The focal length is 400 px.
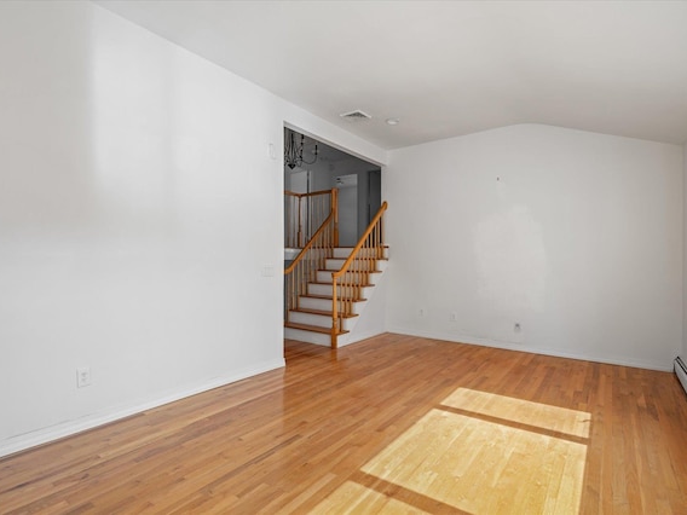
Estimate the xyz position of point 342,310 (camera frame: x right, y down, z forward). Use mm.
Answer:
(-5, 759, 5747)

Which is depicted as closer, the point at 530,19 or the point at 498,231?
the point at 530,19

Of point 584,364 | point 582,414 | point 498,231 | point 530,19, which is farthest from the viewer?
point 498,231

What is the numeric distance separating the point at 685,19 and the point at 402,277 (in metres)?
4.59

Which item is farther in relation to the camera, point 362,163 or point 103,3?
point 362,163

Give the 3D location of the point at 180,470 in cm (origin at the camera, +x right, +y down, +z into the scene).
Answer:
(-91, 119, 224)

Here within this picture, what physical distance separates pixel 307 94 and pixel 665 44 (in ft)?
9.90

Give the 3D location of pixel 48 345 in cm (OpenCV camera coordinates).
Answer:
(-191, 57, 263)

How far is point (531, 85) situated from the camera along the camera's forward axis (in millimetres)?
3748

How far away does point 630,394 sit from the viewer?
11.6 feet

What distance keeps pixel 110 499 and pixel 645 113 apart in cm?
492

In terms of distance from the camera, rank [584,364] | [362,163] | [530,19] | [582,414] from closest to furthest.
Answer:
[530,19]
[582,414]
[584,364]
[362,163]

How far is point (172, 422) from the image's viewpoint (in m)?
2.91

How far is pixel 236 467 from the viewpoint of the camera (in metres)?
2.27

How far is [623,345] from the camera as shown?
4537mm

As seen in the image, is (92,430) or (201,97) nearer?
(92,430)

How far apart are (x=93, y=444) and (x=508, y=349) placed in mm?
4642

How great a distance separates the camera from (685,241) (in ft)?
13.5

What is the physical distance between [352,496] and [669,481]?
172 cm

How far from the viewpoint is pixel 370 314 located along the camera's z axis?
19.8 feet

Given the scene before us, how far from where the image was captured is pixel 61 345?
2684 mm

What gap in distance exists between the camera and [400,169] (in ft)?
20.9

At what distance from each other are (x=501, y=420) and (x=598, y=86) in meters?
2.85
